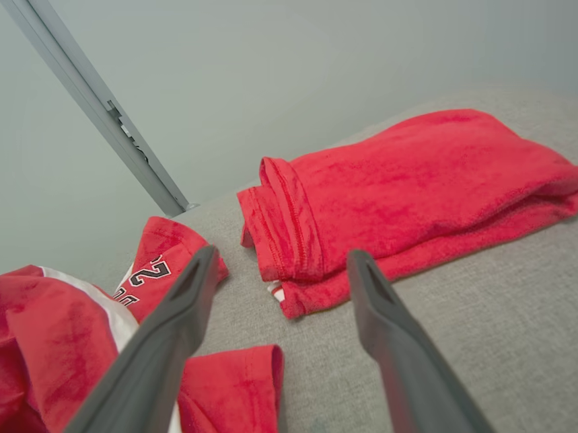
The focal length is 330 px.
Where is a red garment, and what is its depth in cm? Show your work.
Location: (424, 193)
Endpoints: (255, 248), (538, 144)
Size in pixels = √((538 − 255)² + (248 − 144)²) = 302 px
True size ≈ 19.7 cm
Depth = focal length × true size / size in pixels = 330 × 19.7 / 302 = 21.5 cm
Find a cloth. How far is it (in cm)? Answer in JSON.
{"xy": [50, 328], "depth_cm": 17.8}
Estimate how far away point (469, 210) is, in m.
0.201
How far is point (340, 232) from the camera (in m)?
0.223
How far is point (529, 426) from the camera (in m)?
0.132
